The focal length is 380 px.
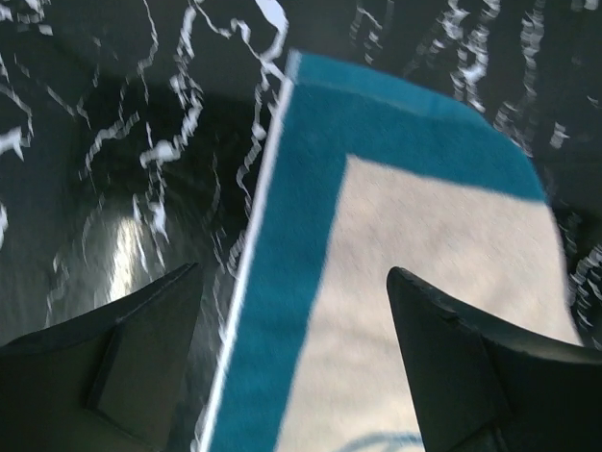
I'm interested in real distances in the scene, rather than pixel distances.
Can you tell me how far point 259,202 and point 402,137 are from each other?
0.331 feet

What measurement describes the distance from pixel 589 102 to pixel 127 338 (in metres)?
0.329

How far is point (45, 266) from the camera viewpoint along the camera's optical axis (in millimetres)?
216

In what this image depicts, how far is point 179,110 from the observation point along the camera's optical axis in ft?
0.715

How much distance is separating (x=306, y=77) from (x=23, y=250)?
194 mm

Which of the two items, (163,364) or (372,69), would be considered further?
(372,69)

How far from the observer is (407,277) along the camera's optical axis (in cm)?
12.8

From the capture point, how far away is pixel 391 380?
268 millimetres

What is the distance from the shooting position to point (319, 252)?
0.244m

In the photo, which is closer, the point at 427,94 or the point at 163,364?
the point at 163,364

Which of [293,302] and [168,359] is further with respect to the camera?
[293,302]

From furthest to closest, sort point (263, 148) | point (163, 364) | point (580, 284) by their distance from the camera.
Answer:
point (580, 284), point (263, 148), point (163, 364)

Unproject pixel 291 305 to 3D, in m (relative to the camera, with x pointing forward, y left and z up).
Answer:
(0.246, 0.006, -0.052)

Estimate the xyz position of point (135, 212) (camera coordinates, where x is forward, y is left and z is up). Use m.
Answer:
(0.221, 0.098, 0.008)

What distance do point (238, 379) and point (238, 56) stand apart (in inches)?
7.99

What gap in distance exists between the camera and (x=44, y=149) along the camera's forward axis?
207 millimetres

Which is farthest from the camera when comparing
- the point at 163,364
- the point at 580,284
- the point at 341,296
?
the point at 580,284

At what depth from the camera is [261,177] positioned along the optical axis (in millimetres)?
232

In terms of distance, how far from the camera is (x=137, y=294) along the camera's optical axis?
0.106 m

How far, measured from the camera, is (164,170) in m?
0.221

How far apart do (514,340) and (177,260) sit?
0.195m

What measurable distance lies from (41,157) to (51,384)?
0.630 feet

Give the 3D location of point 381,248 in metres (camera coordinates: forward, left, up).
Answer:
(0.251, -0.054, -0.015)
